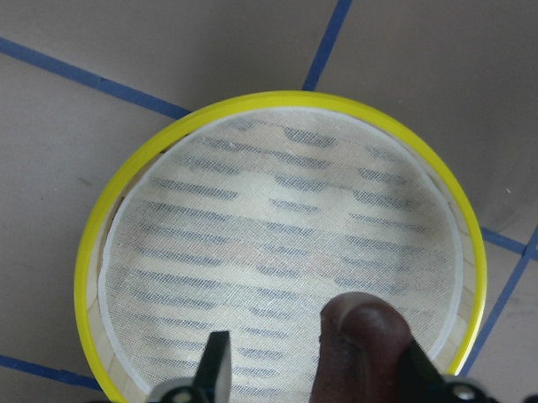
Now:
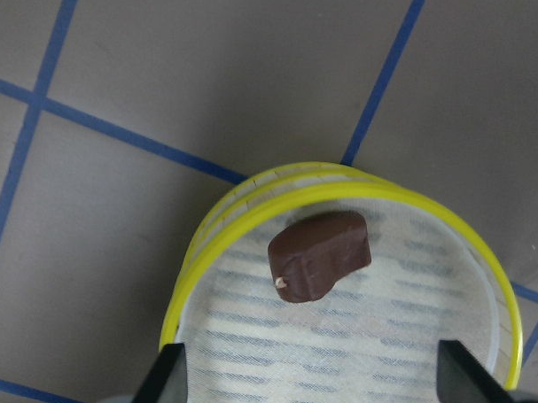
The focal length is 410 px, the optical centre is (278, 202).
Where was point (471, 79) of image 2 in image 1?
[439, 1]
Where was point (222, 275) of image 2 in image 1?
[152, 208]
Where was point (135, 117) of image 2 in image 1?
[64, 43]
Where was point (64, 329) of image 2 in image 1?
out of view
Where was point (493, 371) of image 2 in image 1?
[457, 310]
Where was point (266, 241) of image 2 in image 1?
[202, 169]
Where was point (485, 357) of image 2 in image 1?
[449, 296]
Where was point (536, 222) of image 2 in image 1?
[511, 163]
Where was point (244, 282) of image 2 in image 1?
[178, 216]
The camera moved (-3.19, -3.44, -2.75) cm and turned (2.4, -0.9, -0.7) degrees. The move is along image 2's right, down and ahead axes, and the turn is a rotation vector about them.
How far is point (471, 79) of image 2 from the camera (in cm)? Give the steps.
Same point in image 1: (439, 1)
Lens distortion: small
Corrected for the turn = (439, 1) rotated by (-2.4, 0.9, 0.7) degrees = (446, 23)
Parallax in y = 23 - 79 = -56 px
Pixels from centre = 23 - 202 = -179 px
Depth = (focal length × move down - pixels from centre × move ahead) / parallax = (410 × (-3.44) - (-179) × (-2.75)) / (-56) = (-1410.4 - 492.25) / (-56) = -1902.65 / (-56) = 34.0 cm
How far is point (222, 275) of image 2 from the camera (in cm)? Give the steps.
Same point in image 1: (152, 208)
Lens distortion: small
Corrected for the turn = (152, 208) rotated by (-2.4, 0.9, 0.7) degrees = (159, 224)
Parallax in x = 159 - 222 = -63 px
Pixels from centre = 159 - 278 = -119 px
Depth = (focal length × move right - pixels from centre × move ahead) / parallax = (410 × (-3.19) - (-119) × (-2.75)) / (-63) = (-1307.9 - 327.25) / (-63) = -1635.15 / (-63) = 26.0 cm
